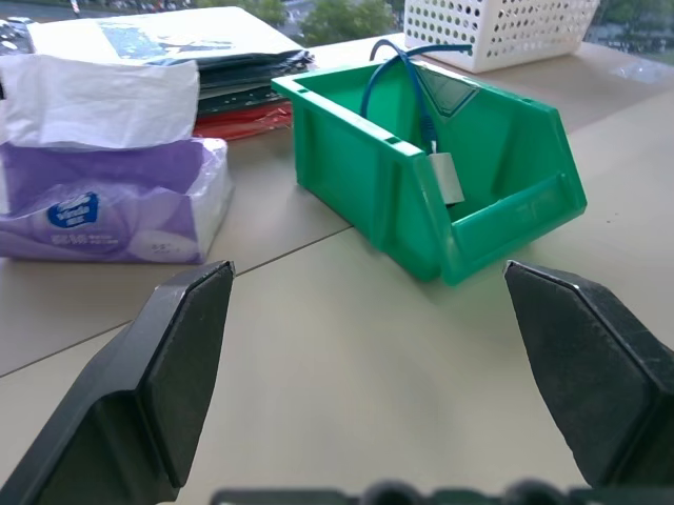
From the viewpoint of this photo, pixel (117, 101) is 9.1 inches away.
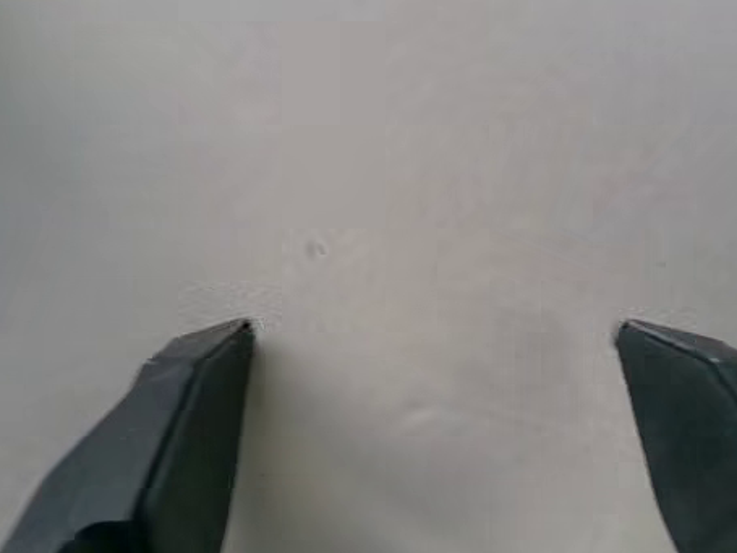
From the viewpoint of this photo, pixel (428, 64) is 5.6 inches away.
